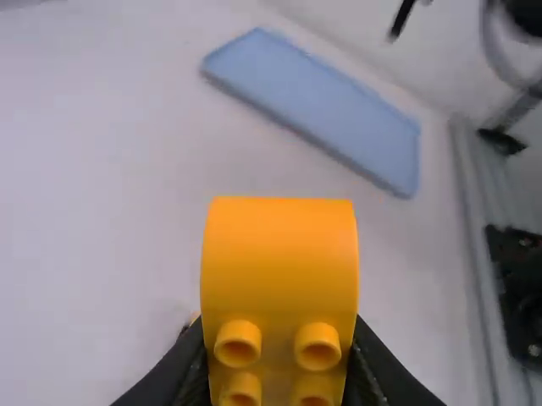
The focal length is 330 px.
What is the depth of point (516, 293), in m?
0.388
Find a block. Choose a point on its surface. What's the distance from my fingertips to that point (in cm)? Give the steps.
Where the fingertips would meet: at (279, 326), depth ≈ 9.5 cm
Block: at (279, 255), depth ≈ 6.3 cm
Forward = object depth − fingertip depth = 6.3 − 9.5 = -3.2 cm
Right of the fingertips ≈ 0.0 cm
Down from the fingertips ≈ -2.5 cm
Distance = √(forward² + right² + down²) = √((-3.2)² + 0.0² + (-2.5)²) = 4.1 cm
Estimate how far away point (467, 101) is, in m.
0.751
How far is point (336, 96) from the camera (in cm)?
59.8
